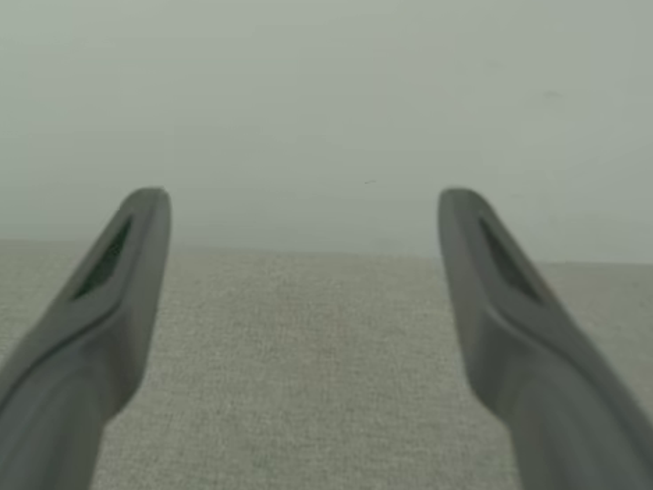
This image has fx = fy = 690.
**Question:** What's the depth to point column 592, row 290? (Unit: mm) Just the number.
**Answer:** 452

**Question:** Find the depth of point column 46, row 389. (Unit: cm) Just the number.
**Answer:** 7.3

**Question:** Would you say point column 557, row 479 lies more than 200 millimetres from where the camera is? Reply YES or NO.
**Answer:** NO

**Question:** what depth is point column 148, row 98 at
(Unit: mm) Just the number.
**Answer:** 634

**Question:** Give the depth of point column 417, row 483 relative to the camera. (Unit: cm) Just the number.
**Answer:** 29.6

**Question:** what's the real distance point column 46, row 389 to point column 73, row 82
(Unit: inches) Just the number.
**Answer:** 24.6

